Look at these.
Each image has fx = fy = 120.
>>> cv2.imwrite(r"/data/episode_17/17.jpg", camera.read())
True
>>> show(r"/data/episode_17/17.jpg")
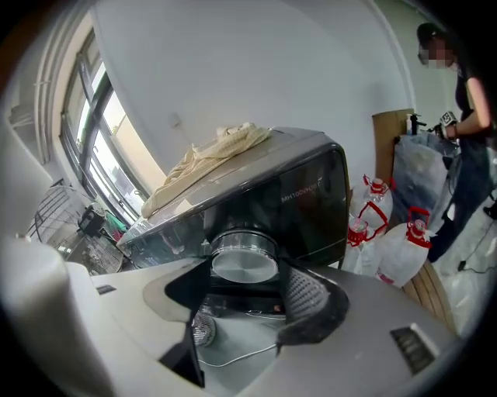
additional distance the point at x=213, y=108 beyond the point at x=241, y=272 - 51.6 cm
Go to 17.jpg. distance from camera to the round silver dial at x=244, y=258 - 8.5 cm
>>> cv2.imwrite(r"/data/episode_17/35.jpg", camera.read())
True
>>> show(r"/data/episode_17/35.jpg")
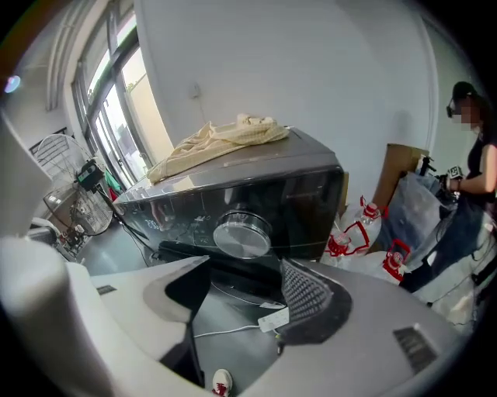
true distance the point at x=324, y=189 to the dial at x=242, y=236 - 8.5 cm
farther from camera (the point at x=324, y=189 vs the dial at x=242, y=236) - The dial at x=242, y=236
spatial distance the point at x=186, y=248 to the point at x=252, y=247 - 13.9 cm
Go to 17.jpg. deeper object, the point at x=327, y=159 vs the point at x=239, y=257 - The point at x=239, y=257
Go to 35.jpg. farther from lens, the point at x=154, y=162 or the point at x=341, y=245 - The point at x=154, y=162
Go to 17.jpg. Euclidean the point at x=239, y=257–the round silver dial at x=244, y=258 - 0.4 cm
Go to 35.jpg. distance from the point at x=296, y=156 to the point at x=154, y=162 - 194.9 cm
